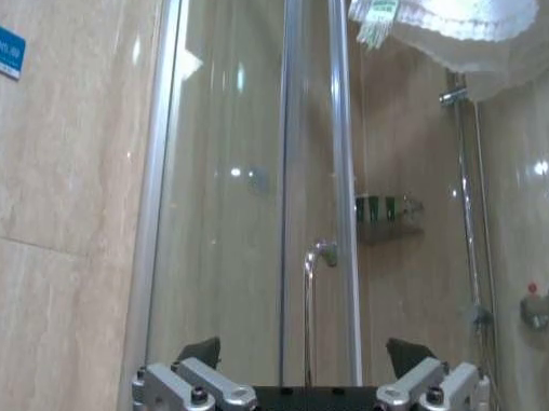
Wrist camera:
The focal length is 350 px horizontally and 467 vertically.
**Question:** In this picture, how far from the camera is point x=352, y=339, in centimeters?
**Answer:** 39.2 centimeters

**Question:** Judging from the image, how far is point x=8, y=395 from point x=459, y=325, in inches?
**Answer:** 43.2 inches

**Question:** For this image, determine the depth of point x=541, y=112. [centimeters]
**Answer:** 99.8 centimeters

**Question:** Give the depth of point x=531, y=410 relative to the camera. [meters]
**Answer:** 0.863 meters

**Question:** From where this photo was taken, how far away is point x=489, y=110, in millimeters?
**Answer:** 1107 millimeters

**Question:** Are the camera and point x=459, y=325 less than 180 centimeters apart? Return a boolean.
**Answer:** true

